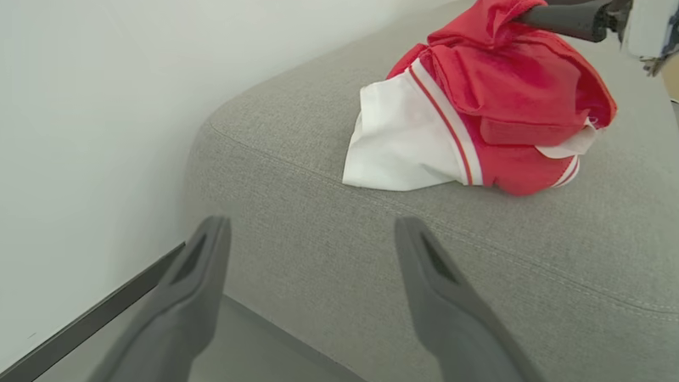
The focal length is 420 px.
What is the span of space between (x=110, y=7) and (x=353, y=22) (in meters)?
0.545

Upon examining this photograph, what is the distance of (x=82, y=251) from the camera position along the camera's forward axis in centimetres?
51.4

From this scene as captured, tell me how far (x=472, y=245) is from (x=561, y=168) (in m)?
0.095

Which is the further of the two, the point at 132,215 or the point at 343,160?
the point at 132,215

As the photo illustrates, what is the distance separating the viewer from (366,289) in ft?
1.275

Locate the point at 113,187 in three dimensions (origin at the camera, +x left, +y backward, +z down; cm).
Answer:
(28.7, -51.3, -0.4)

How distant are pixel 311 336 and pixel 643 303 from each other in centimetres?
30.7

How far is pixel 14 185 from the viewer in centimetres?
40.2

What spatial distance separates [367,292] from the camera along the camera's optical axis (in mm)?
389

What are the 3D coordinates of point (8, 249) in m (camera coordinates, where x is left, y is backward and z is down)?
(0.356, -0.424, 0.064)

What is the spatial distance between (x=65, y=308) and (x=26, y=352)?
6.6cm

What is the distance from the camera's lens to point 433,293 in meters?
0.082

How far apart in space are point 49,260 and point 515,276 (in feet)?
1.652

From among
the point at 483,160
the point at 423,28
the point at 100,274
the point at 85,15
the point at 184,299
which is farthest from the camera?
the point at 423,28

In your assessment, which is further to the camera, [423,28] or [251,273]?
[423,28]

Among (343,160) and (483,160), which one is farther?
(343,160)

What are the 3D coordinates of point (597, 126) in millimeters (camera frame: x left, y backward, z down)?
(-203, -327, -50)

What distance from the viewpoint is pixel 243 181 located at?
42.6cm

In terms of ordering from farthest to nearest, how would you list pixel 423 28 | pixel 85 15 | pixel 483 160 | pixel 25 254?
pixel 423 28, pixel 25 254, pixel 85 15, pixel 483 160

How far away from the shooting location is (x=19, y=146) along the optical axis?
39.0 cm

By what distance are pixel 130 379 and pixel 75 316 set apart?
60.2 cm

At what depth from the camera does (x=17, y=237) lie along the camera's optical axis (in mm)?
428

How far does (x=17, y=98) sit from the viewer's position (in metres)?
0.369
